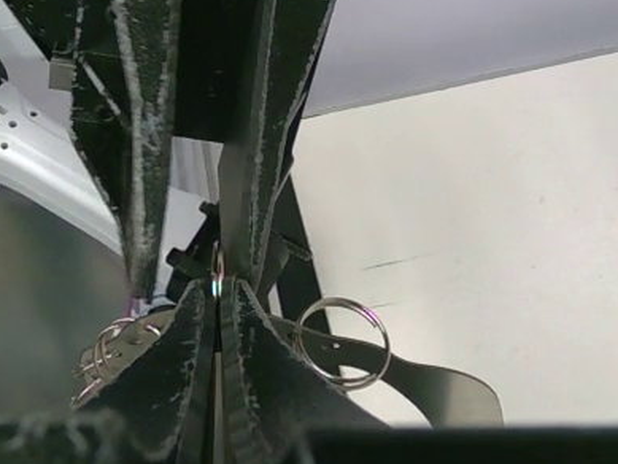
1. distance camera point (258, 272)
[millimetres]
Approximately 157 millimetres.
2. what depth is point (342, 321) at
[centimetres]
I'd estimate 59.7 centimetres.
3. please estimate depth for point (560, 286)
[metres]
Around 0.602 metres.
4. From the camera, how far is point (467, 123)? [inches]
28.6 inches, roughly.
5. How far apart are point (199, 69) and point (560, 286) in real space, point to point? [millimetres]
About 490 millimetres, straight-line.
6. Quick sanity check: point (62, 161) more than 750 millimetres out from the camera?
no
